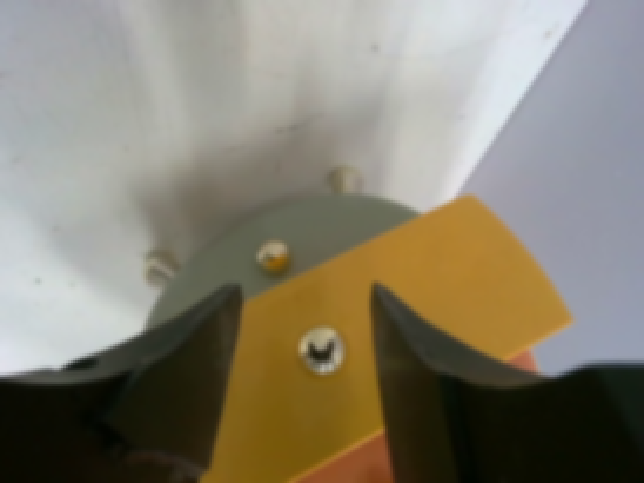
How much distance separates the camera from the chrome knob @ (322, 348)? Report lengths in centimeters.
17 cm
